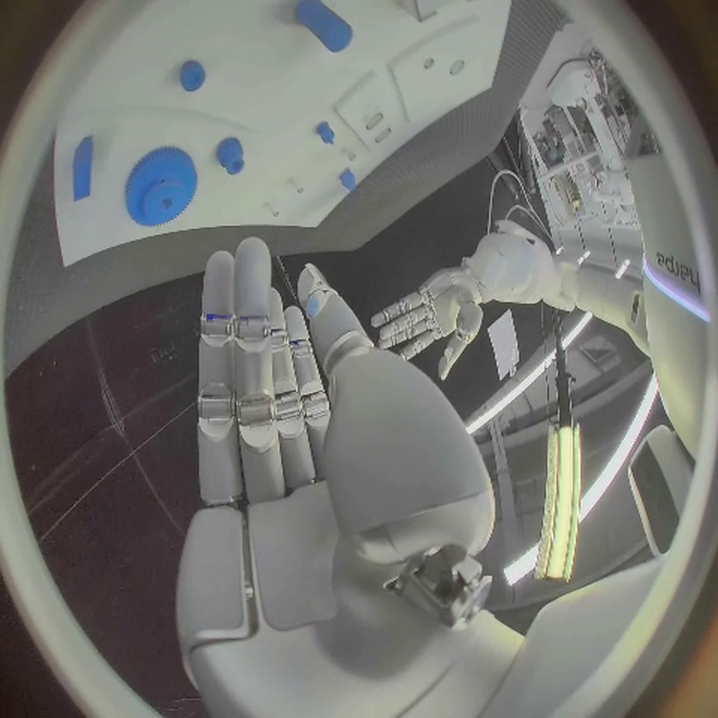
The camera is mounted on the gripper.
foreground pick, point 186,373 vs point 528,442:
point 186,373
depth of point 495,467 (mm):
2152
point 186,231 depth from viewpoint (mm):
165
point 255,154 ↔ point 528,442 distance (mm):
3399
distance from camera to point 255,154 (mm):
146
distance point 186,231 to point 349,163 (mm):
235
